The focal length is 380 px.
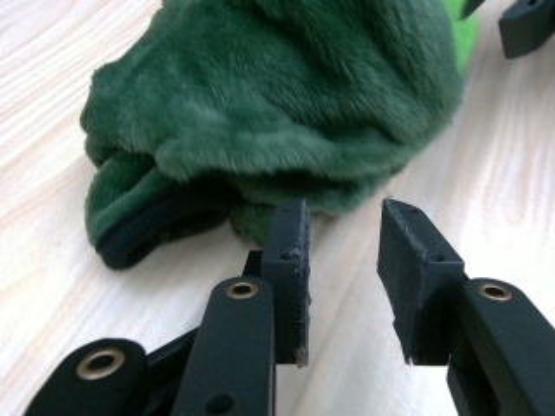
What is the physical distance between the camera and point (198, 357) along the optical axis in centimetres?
5.6

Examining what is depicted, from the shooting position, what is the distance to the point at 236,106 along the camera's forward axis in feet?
0.404

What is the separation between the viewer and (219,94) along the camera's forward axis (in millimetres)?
124

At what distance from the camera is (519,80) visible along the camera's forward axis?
0.222 m

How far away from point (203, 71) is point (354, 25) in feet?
0.166

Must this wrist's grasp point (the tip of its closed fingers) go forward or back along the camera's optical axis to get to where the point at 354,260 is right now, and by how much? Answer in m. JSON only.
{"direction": "forward", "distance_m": 0.042}

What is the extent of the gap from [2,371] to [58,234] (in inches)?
2.03

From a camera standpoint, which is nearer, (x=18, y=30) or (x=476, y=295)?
(x=476, y=295)

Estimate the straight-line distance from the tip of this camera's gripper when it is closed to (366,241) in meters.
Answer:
0.050

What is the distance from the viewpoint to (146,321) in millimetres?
141

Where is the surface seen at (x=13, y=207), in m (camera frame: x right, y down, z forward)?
(-0.111, 0.000, 0.168)

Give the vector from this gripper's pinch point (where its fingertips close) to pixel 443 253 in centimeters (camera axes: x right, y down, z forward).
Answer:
(1.4, 0.2, -3.8)

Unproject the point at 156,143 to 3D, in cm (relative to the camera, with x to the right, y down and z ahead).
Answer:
(-3.9, -2.1, 12.6)

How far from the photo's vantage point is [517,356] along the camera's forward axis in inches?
2.06

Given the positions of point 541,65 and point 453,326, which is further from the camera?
point 541,65

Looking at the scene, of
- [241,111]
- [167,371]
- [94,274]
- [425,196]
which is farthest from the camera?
[425,196]

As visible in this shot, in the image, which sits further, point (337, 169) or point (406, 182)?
point (406, 182)

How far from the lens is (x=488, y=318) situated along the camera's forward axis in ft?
0.198

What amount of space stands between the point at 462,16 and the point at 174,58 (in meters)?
0.131

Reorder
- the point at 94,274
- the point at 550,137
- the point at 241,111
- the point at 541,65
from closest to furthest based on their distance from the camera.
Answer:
the point at 241,111
the point at 94,274
the point at 550,137
the point at 541,65

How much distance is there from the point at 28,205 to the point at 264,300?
0.475 ft

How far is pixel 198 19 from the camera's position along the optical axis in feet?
0.420

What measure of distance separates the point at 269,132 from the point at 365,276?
0.070 meters

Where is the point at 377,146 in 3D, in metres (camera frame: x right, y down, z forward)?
(0.034, -0.021, 0.125)

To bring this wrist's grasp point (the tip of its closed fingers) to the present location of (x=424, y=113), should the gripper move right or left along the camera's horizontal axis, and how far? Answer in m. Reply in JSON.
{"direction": "right", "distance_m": 0.028}

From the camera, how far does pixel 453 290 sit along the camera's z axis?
2.87 inches
